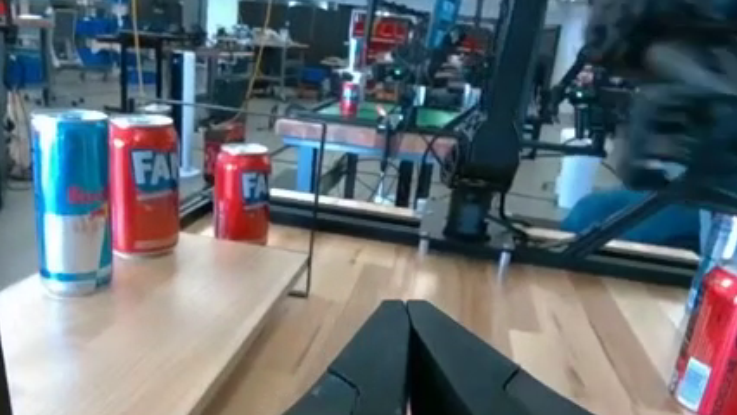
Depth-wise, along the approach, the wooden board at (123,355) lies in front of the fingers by 21 cm.
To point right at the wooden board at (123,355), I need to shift 16 cm left and 14 cm down.
